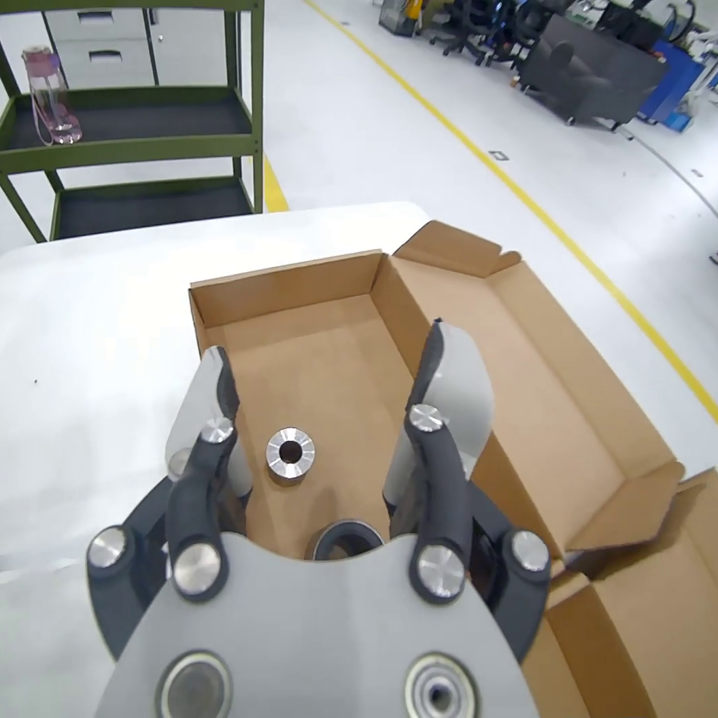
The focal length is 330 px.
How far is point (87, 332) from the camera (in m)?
0.340
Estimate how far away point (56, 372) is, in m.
0.313
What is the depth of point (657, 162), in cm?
233.1
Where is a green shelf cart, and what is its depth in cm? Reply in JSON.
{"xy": [119, 115], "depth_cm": 88.9}
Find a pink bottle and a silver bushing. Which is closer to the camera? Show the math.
Pink bottle: pixel (55, 103), depth ≈ 74.5 cm
Silver bushing: pixel (291, 455), depth ≈ 27.8 cm
Depths: 27.8 < 74.5
Closer: silver bushing
